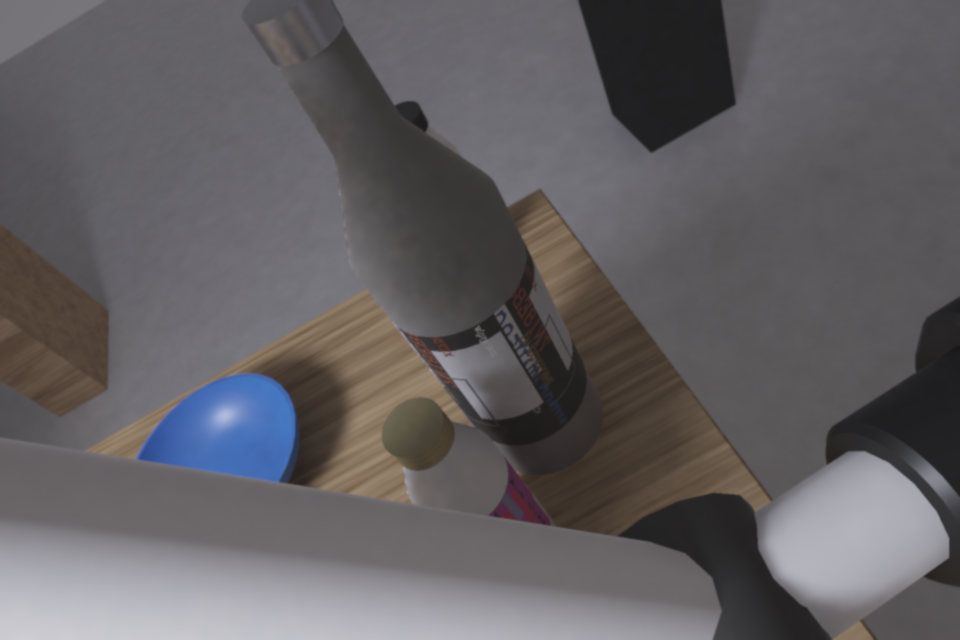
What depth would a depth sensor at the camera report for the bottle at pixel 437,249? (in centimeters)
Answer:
30.4 cm
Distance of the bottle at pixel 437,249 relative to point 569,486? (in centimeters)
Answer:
19.7 cm
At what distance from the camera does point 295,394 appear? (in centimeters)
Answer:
56.8 cm
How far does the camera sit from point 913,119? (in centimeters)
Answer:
151.4 cm
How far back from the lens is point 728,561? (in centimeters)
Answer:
21.5 cm
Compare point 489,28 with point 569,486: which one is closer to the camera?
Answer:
Point 569,486
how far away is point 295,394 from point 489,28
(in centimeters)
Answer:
206.6 cm
